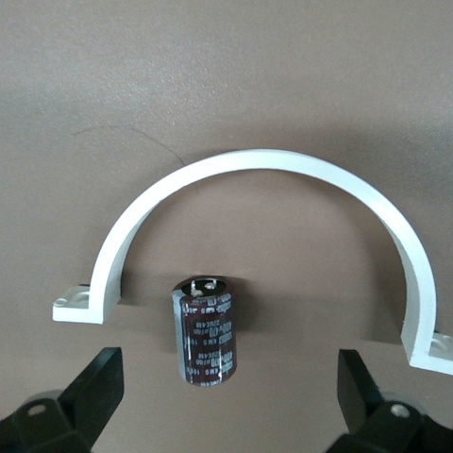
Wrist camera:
- If motion from the capacitor at 203,299's position to the white curved clamp at 431,351's position continued one more equal step, would it end up to the right or left of the white curved clamp at 431,351?
- right
- For an observer opposite the camera and looking at it, does the white curved clamp at 431,351 appear to the left of the capacitor at 203,299?
- yes
